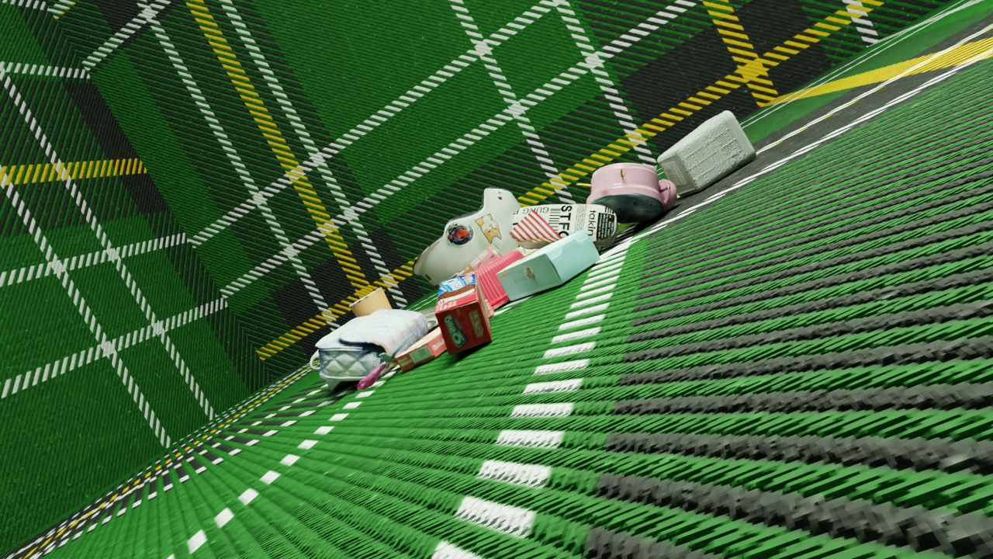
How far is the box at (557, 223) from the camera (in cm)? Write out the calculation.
Edges: (511, 225), (618, 225)
Actual size ≈ 16.3 cm
Size in the image = 618 - 511 = 107 px
Focal length ≈ 710 px
Distance = focal length * actual size / size in the image = 710 * 16.3 / 107 = 108.2 cm
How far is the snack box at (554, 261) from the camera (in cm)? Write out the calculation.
Edges: (504, 290), (595, 245)
Actual size ≈ 14.6 cm
Size in the image = sqrt((595 - 504)^2 + (290 - 245)^2) = 102 px
Distance = focal length * actual size / size in the image = 710 * 14.6 / 102 = 101.6 cm
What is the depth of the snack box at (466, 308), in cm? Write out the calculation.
Edges: (451, 278), (474, 347)
Actual size ≈ 9.4 cm
Size in the image = sqrt((474 - 451)^2 + (347 - 278)^2) = 73 px
Distance = focal length * actual size / size in the image = 710 * 9.4 / 73 = 91.4 cm
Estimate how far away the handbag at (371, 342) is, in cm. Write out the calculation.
Edges: (319, 376), (421, 313)
Actual size ≈ 19.9 cm
Size in the image = sqrt((421 - 319)^2 + (376 - 313)^2) = 120 px
Distance = focal length * actual size / size in the image = 710 * 19.9 / 120 = 117.7 cm
